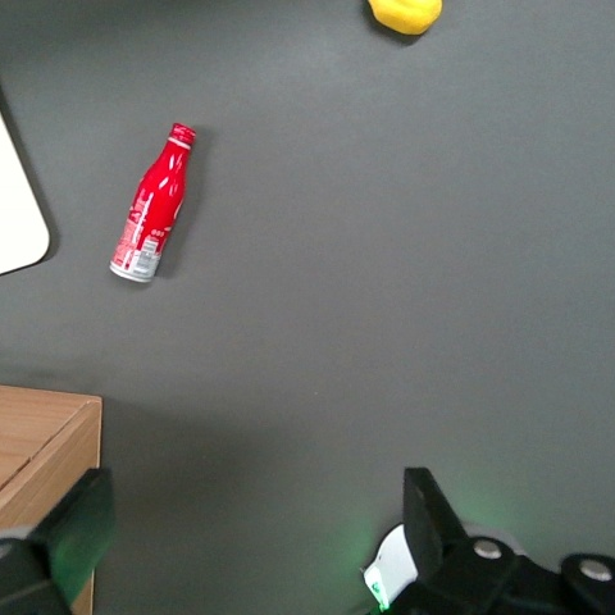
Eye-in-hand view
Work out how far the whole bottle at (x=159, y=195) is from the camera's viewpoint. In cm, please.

56.3 cm

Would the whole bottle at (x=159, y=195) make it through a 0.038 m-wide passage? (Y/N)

N

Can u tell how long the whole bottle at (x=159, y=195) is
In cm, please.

18.8 cm

